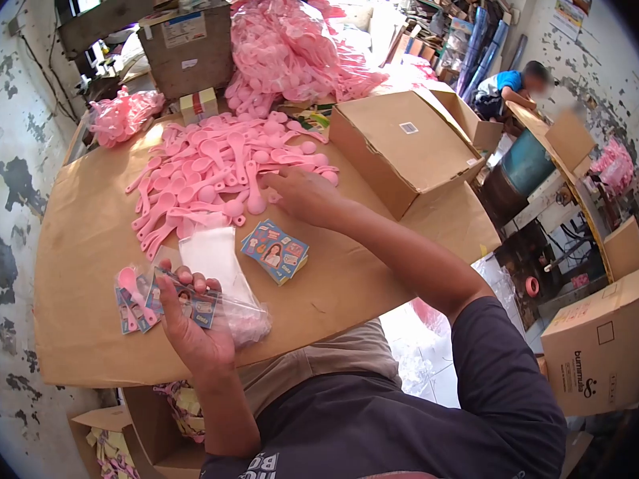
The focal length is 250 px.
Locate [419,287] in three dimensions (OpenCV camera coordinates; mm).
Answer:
(157, 75, 358)

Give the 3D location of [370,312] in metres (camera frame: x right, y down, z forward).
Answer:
(0.085, 0.120, 0.385)

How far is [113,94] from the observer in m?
0.47

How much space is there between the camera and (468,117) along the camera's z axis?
1.63 m

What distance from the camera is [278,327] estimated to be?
36.0cm

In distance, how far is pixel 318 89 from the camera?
1.797 feet

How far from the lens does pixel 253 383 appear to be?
47.1cm

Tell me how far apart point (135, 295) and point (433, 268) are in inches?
18.95

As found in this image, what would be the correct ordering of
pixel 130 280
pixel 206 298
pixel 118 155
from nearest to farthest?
pixel 206 298
pixel 130 280
pixel 118 155

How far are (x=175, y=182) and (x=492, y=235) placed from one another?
2.297 ft

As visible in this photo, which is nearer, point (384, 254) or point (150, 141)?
point (384, 254)

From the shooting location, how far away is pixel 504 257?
4.988 ft

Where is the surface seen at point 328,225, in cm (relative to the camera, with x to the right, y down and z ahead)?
(1.4, -2.2, 37.2)

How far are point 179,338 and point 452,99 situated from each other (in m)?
2.33

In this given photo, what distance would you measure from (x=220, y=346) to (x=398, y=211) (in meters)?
0.37

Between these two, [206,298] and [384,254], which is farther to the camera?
[384,254]

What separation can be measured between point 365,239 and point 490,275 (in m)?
1.55

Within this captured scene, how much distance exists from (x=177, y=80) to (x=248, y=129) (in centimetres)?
26.3

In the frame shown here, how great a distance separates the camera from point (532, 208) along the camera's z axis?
130.4 cm

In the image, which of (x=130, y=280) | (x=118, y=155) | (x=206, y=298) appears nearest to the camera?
(x=206, y=298)

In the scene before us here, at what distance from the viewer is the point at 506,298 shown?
4.443 ft

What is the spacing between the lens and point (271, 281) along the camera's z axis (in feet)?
1.30
